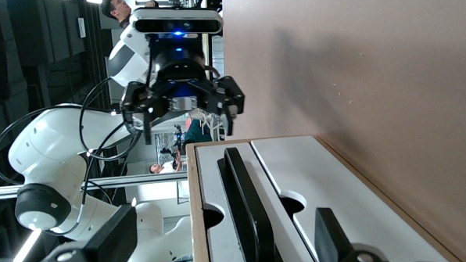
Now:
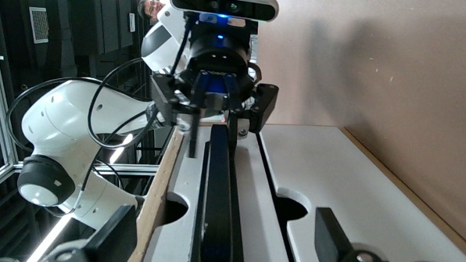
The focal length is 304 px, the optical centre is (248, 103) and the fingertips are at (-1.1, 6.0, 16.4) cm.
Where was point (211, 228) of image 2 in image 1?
[259, 223]
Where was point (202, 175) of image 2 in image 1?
[226, 188]
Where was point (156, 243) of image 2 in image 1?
[213, 239]
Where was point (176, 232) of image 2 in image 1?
[223, 230]
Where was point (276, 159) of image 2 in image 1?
[273, 168]
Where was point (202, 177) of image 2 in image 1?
[226, 190]
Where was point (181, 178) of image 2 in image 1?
[208, 192]
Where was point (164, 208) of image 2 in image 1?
[204, 215]
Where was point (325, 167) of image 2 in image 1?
[310, 171]
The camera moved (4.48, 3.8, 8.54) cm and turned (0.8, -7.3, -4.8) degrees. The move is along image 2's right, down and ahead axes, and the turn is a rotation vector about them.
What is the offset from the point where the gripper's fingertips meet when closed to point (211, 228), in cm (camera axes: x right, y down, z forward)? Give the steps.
In image 1: (259, 223)
Lens distortion: small
Corrected for the turn = (259, 223) rotated by (-0.8, 7.3, 4.8) degrees = (288, 231)
Disparity in x = 288 − 211 = 77 px
Pixels from centre = 288 − 248 = 40 px
Depth = (focal length × move right − pixels from centre × move ahead) / disparity = (304 × 4.48 − 40 × 8.54) / 77 = (1361.92 − 341.6) / 77 = 1020.32 / 77 = 13.3 cm
Right of the camera = (x − centre x) × depth / focal length = (211 − 248) × 13.3 / 304 = -1.6 cm
Down from the camera = (y − centre y) × depth / focal length = (228 − 103) × 13.3 / 304 = 5.5 cm
Offset = (right, down, depth) − fingertips = (-1.6, 5.5, 13.3) − (-1.1, 6.0, 16.4) = (-0.5, -0.5, -3.1) cm
Between the fingers? maybe
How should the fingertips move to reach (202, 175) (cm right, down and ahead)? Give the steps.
In image 1: (226, 188)
Lens distortion: small
Corrected for the turn = (226, 188) rotated by (-0.8, 7.3, 4.8) degrees = (258, 192)
Disparity in x = 258 − 202 = 56 px
Pixels from centre = 258 − 248 = 10 px
Depth = (focal length × move right − pixels from centre × move ahead) / disparity = (304 × 4.48 − 10 × 8.54) / 56 = (1361.92 − 85.4) / 56 = 1276.52 / 56 = 22.8 cm
Right of the camera = (x − centre x) × depth / focal length = (202 − 248) × 22.8 / 304 = -3.4 cm
Down from the camera = (y − centre y) × depth / focal length = (175 − 103) × 22.8 / 304 = 5.4 cm
Offset = (right, down, depth) − fingertips = (-3.4, 5.4, 22.8) − (-1.1, 6.0, 16.4) = (-2.3, -0.6, 6.4) cm
Between the fingers? no
